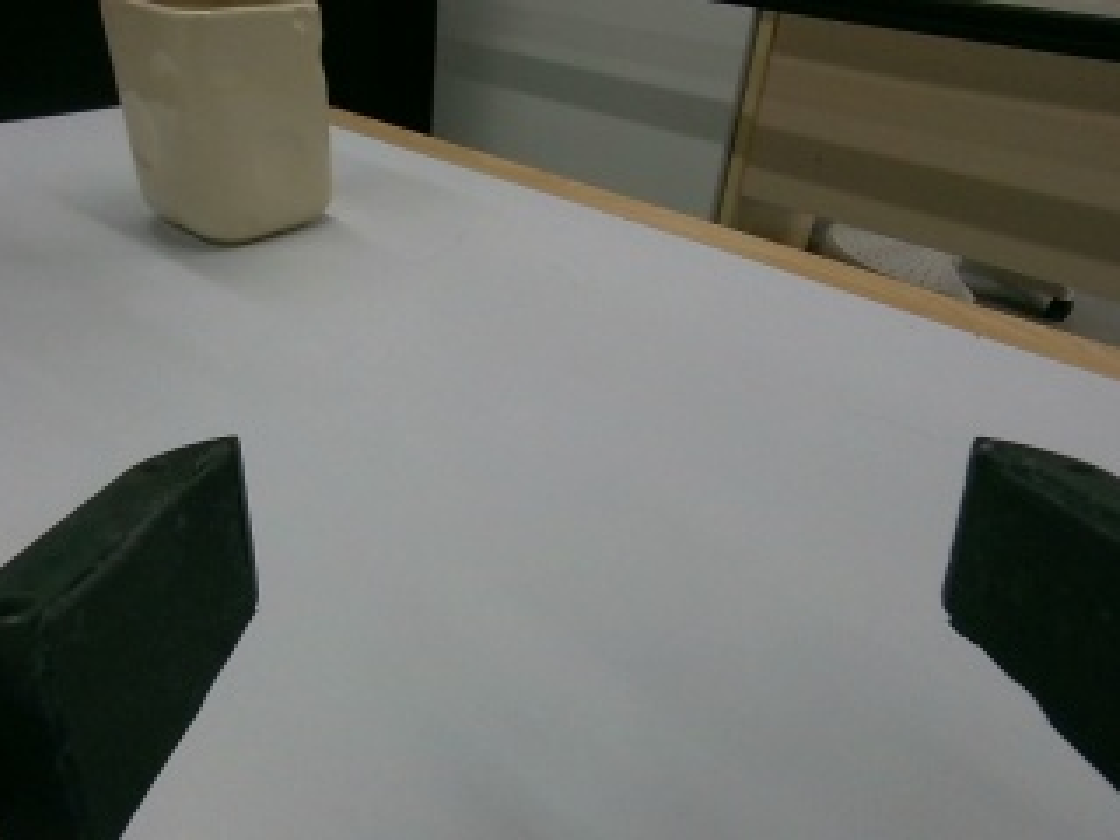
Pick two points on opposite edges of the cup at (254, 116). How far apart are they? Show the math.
Physical size ≈ 9.5 cm
Edge pixels: (129, 123), (328, 113)
Apparent size = √((328 - 129)² + (123 - 113)²) = 199 px
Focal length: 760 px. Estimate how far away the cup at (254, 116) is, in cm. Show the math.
Depth = focal length · physical size / apparent size = 760 · 9.5 / 199 = 36.3 cm
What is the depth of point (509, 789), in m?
0.162
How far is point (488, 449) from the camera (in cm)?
26.1
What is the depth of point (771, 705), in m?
0.184
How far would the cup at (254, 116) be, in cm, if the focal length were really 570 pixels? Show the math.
Depth = focal length · physical size / apparent size = 570 · 9.5 / 199 = 27.2 cm
